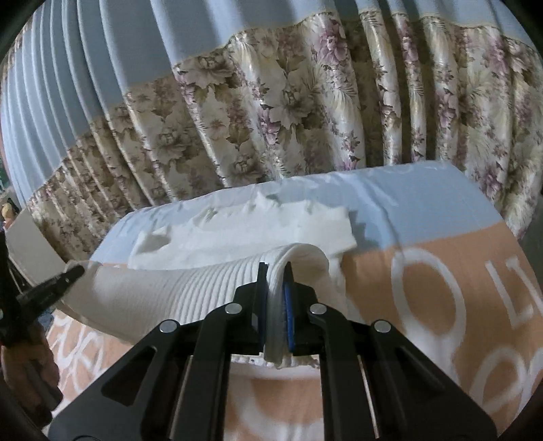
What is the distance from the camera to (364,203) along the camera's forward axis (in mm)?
348

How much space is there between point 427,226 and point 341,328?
0.297 metres

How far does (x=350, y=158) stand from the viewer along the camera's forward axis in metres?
0.566

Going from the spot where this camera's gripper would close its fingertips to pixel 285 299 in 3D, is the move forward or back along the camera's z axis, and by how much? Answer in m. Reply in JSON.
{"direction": "back", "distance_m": 0.039}

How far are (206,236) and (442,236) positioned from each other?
416mm

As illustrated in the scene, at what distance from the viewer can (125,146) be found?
2.160 ft

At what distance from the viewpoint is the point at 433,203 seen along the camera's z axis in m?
0.293

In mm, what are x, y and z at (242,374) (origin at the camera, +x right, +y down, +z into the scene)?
(-33, 174, 182)

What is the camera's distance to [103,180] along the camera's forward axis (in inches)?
30.54

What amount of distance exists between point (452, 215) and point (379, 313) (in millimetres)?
223

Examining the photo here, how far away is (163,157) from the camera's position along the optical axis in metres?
0.657

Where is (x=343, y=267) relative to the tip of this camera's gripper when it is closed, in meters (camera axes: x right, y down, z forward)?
(0.095, 0.032, 0.137)

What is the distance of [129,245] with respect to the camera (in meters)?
0.465

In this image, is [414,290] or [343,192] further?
[343,192]

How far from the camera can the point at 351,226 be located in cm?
31.8

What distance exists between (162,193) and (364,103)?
0.854 meters

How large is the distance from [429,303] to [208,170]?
0.822m

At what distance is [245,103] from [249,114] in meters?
0.041

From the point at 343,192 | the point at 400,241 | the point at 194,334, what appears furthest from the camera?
the point at 343,192

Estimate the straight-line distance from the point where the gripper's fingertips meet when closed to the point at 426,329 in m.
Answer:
0.186

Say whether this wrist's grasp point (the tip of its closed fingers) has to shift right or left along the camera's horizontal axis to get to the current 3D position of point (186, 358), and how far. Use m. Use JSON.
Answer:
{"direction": "left", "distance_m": 0.033}

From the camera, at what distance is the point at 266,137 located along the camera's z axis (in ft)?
1.872

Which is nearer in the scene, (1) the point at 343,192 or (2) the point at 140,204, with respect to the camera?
(1) the point at 343,192

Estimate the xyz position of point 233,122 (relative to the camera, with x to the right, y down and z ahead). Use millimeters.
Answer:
(-130, -315, 648)

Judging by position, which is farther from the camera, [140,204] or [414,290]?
[140,204]

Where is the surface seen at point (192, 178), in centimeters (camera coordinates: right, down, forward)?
(-31.0, -14.9, 77.1)

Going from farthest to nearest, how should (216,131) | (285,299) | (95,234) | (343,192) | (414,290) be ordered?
(95,234)
(216,131)
(343,192)
(414,290)
(285,299)
